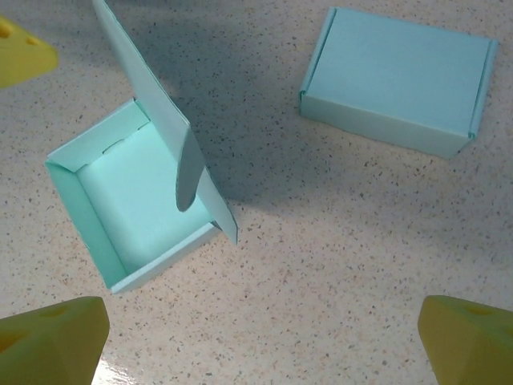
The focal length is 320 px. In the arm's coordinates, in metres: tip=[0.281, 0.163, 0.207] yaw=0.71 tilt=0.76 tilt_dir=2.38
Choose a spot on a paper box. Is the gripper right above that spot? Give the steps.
Paper box: at (401, 83)
Going straight down, the gripper lands at: (282, 298)
Offset right in the picture: about 0.113 m
Offset up in the picture: about 0.180 m
Picture right, in the arm's axes = (cos(yaw), sin(yaw)) = (cos(0.71), sin(0.71)) = (0.758, 0.652)
Picture up, in the arm's axes = (-sin(yaw), cos(yaw)) = (-0.652, 0.758)
Move = offset right * picture right + offset up * picture up = 0.113 * (0.758, 0.652) + 0.180 * (-0.652, 0.758) = (-0.032, 0.210) m
Goal = tip + move = (0.281, 0.163) + (-0.032, 0.210) = (0.249, 0.373) m
Distance to move = sqrt((-0.032)^2 + 0.210^2) = 0.212 m
Lined up (within 0.02 m)? 0.212 >= 0.02, so no
